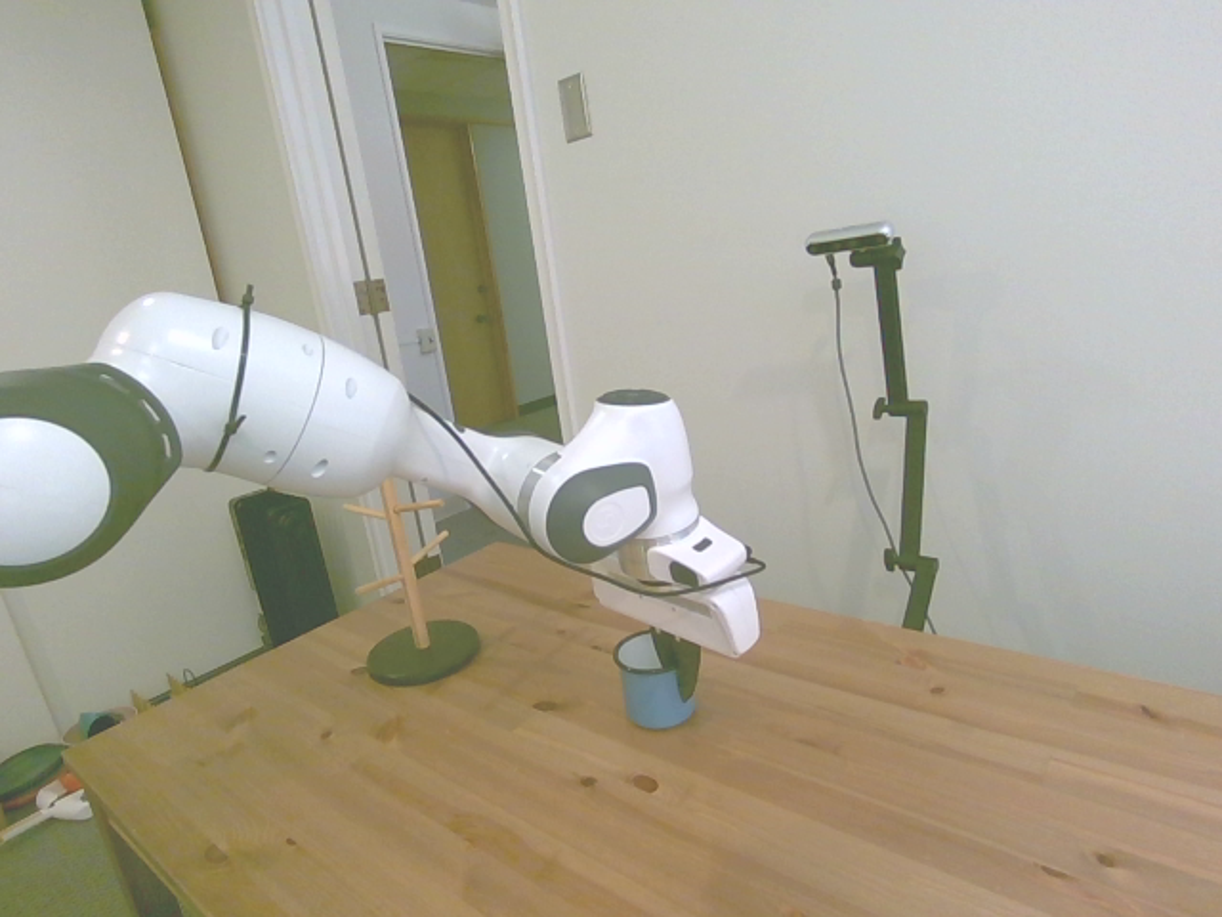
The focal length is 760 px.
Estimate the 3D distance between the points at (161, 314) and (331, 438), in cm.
11.5
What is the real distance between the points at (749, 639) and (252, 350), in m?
0.483
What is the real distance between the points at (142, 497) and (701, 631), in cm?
49.1
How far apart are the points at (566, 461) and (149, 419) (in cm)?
31.7
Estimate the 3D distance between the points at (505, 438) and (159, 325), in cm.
33.5
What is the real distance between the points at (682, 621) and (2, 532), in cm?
54.5
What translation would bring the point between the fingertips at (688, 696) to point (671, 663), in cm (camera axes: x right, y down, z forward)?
-2.0, -4.0, -2.0
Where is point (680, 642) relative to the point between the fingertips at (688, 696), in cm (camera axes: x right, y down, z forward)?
-1.3, -6.9, -4.7
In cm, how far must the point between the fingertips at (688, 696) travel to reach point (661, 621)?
10.9
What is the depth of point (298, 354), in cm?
47.1
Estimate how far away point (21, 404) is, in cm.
34.5
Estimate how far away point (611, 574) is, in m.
0.803
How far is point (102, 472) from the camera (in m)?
0.364
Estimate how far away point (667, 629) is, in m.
0.778
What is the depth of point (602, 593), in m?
0.825
